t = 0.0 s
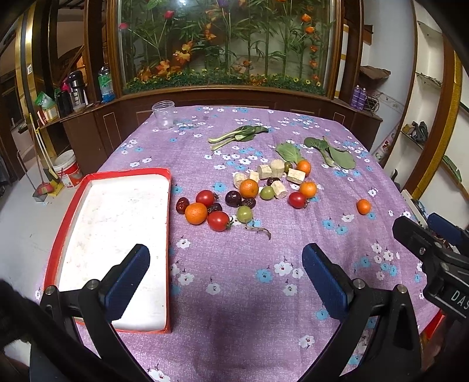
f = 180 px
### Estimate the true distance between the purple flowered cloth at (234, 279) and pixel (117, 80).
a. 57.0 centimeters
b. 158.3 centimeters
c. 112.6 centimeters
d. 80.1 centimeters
b.

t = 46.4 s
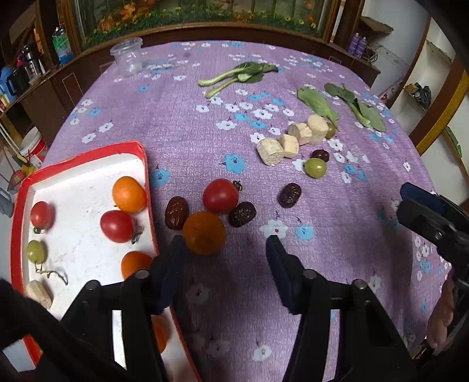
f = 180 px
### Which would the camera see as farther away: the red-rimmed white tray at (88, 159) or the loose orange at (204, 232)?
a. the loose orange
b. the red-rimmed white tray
b.

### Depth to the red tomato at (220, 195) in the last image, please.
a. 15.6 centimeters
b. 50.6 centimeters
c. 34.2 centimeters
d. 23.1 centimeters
a.

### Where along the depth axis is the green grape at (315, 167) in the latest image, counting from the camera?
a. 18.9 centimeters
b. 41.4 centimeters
a.

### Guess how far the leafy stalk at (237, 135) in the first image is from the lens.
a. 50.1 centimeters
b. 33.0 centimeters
a.

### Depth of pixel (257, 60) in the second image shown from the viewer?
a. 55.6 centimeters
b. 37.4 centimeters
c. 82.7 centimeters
b.

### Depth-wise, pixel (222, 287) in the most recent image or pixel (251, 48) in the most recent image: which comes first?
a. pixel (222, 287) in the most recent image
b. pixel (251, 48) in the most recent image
a.

